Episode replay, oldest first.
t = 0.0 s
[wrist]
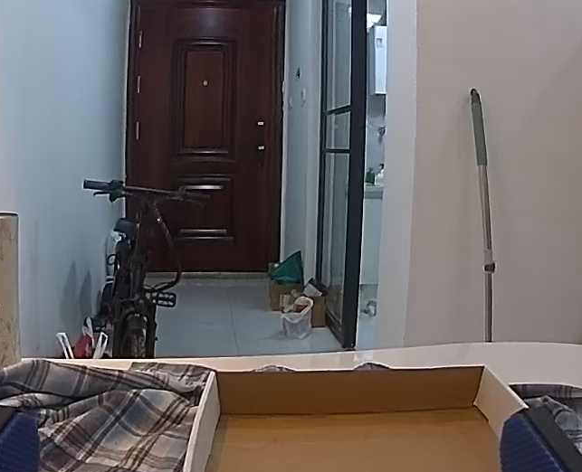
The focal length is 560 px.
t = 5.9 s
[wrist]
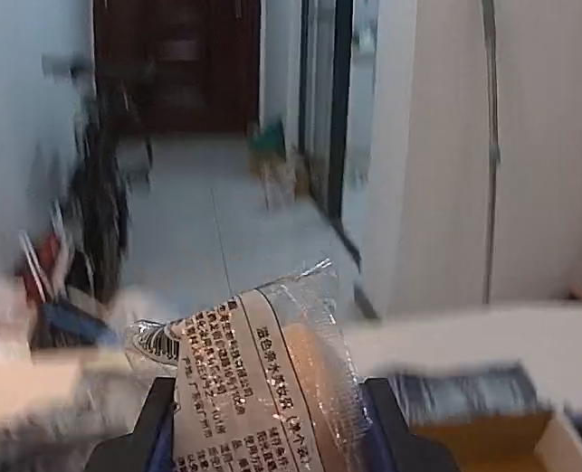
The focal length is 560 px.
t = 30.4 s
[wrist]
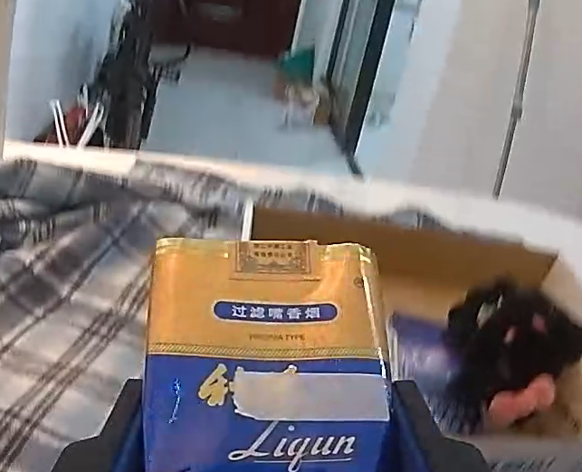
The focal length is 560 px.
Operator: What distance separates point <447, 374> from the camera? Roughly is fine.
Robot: Approximately 0.3 metres.
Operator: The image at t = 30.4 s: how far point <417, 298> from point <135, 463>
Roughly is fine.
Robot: Looks like 0.3 metres.
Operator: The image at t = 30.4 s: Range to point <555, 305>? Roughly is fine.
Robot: Estimated at 0.3 metres.
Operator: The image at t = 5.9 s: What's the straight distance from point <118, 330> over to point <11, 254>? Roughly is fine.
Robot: About 0.7 metres apart.
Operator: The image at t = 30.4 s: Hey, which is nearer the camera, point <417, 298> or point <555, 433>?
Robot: Point <555, 433> is the nearer one.
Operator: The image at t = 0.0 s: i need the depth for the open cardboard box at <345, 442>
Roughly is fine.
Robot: It's about 0.4 metres away.
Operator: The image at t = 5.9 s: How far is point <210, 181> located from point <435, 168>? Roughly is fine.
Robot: Estimated: 1.9 metres.
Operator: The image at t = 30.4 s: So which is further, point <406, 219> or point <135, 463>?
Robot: Looks like point <406, 219>.
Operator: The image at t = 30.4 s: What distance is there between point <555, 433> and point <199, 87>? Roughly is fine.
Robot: About 3.2 metres apart.
